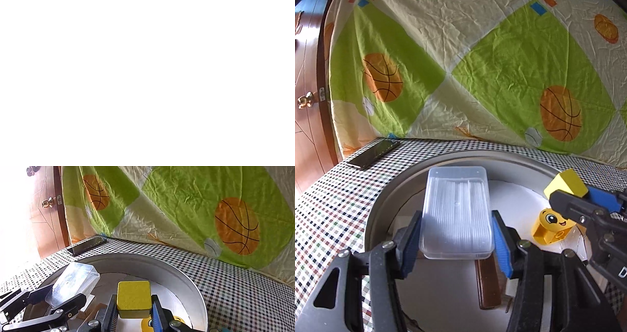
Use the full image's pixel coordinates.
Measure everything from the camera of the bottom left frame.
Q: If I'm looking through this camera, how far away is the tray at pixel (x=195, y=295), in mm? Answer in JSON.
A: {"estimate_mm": 176}
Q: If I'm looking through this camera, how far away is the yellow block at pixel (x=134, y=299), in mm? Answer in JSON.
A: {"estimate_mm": 107}
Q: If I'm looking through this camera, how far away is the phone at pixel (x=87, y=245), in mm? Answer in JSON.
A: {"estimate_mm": 478}
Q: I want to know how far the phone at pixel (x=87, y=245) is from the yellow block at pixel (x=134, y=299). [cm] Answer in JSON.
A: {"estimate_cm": 42.4}
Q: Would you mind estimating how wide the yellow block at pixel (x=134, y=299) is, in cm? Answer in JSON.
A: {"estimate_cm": 2.9}
